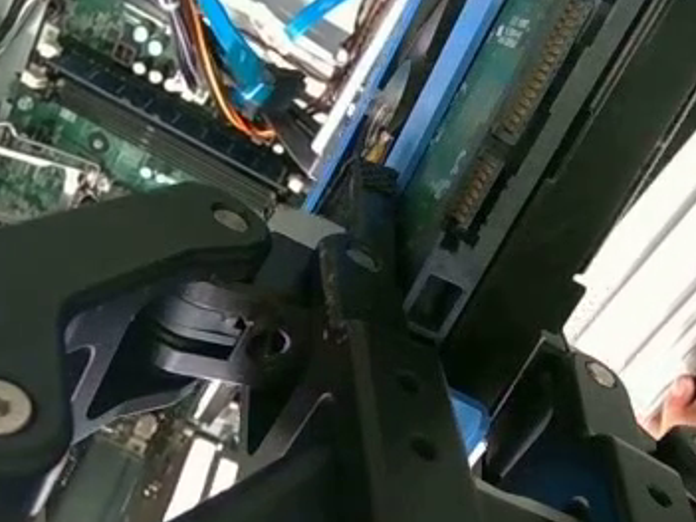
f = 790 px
Now find how far the point at column 50, row 336 is from the point at column 355, row 245. Use cm. Tell me briefly.
About 5.4 centimetres, straight-line.
Now find how far the point at column 572, row 175 is from the point at column 119, row 386. Use cm. Tell me briefly.
About 6.9 centimetres, straight-line.
Now find how far the point at column 619, row 280 is from the point at column 16, row 362. Use cm. Tell me briefly.
About 45.3 centimetres, straight-line.
Find the difference in distance from the camera, the point at column 355, row 245 versus the point at column 16, row 362. Use cm. Tell me briefly.
Roughly 4.9 centimetres.
